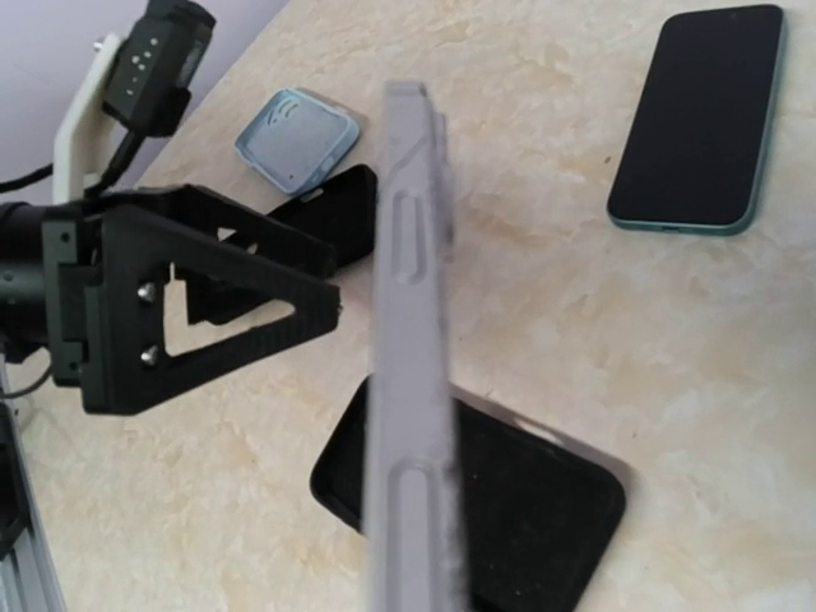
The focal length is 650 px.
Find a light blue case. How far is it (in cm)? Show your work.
Position in the image: (298, 137)
Opposite edges: (266, 176), (326, 104)
Apparent size = sqrt((326 - 266)**2 + (176 - 104)**2) = 94 px
Real size ~ 7.7 cm
Depth = focal length * real size / apparent size = 650 * 7.7 / 94 = 53.2 cm
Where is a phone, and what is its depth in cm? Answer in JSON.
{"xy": [692, 160], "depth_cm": 29.0}
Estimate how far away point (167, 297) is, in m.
0.523
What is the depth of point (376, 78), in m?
0.508
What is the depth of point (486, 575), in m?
0.254
